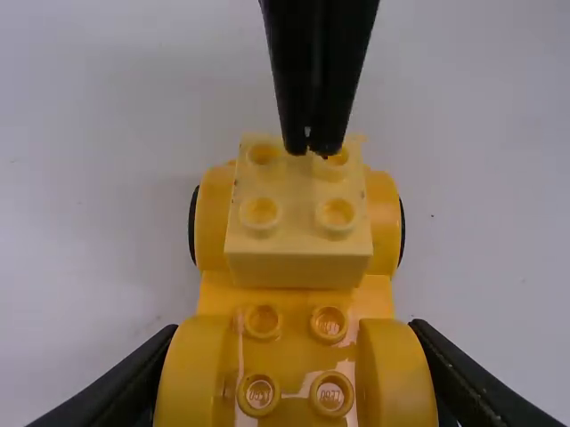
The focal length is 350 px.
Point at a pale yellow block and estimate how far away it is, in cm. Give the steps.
Pixel: (297, 261)
Endpoints: (229, 210), (368, 214)
Span in pixels = sqrt((368 - 229)^2 + (214 - 210)^2) = 139 px
Actual span ≈ 3.3 cm
Distance = focal length * actual span / span in pixels = 350 * 3.3 / 139 = 8.3 cm
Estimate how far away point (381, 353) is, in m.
0.076
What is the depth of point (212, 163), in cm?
13.9
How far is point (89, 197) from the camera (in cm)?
12.7
